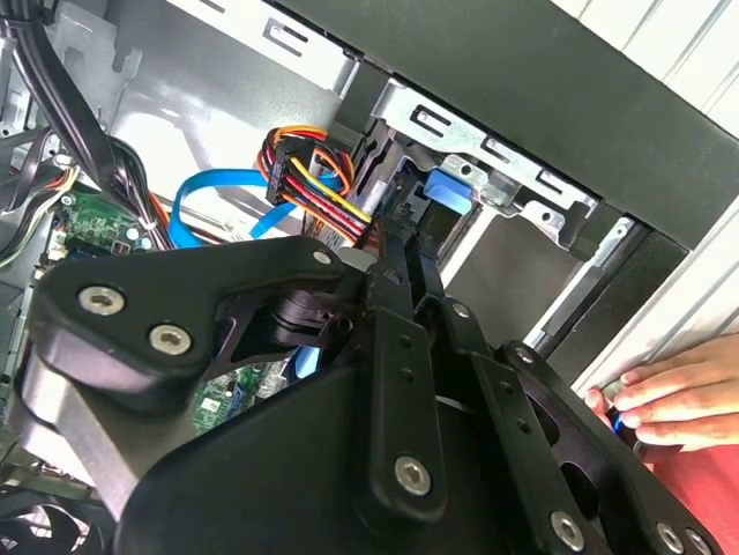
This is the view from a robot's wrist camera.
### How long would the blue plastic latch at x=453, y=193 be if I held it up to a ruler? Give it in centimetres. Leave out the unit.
1.7

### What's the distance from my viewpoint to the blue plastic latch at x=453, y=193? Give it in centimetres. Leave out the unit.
15.5

